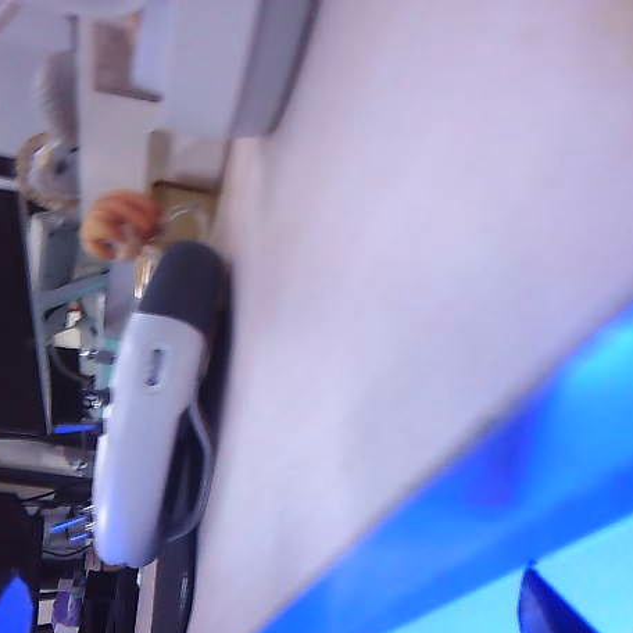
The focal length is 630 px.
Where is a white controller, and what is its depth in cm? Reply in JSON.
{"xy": [156, 381], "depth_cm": 31.3}
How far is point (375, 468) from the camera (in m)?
0.109
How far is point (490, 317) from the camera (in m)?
0.079
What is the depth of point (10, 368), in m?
0.832
